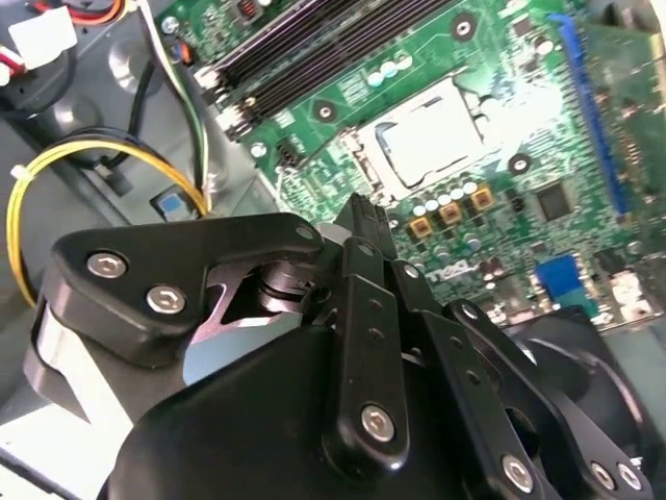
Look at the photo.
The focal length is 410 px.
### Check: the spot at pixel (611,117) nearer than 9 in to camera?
yep

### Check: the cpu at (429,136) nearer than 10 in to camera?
yep

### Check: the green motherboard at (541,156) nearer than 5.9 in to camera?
nope

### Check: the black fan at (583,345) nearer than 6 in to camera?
nope

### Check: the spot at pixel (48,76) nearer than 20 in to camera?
yep

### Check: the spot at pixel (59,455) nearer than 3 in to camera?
nope

